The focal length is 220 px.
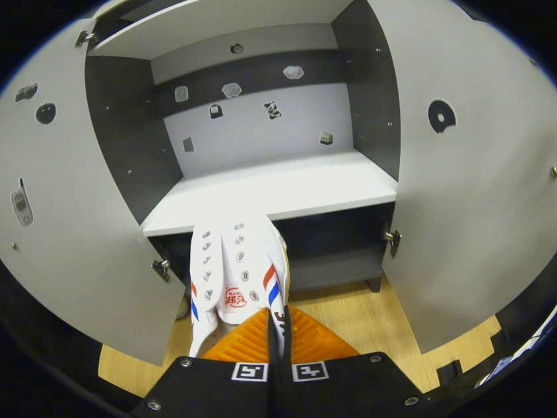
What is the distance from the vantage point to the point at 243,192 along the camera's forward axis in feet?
1.581

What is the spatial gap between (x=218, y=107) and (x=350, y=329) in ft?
2.549

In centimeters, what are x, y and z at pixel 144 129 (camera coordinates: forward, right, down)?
(45.5, -36.7, -24.8)

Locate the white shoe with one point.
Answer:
(235,264)

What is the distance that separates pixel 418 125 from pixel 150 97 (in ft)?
2.196

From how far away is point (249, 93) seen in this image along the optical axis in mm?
535

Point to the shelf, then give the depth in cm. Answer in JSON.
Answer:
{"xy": [314, 189], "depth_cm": 44.5}

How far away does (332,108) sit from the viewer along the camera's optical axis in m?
0.595

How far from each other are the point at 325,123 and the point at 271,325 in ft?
2.195

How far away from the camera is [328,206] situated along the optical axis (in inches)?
15.25

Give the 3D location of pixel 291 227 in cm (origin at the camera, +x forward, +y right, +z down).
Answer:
(63.8, 3.9, 6.4)

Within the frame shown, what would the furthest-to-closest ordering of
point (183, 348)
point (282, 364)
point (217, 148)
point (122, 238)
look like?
point (217, 148) → point (183, 348) → point (122, 238) → point (282, 364)

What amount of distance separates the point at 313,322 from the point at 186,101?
26.63 inches

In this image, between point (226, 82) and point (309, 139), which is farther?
point (309, 139)

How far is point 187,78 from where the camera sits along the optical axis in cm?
46.9

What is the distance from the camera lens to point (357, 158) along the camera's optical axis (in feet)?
1.838

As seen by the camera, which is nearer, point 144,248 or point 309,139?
point 144,248

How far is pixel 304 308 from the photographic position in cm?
49.7

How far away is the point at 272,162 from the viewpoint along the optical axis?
0.624 metres
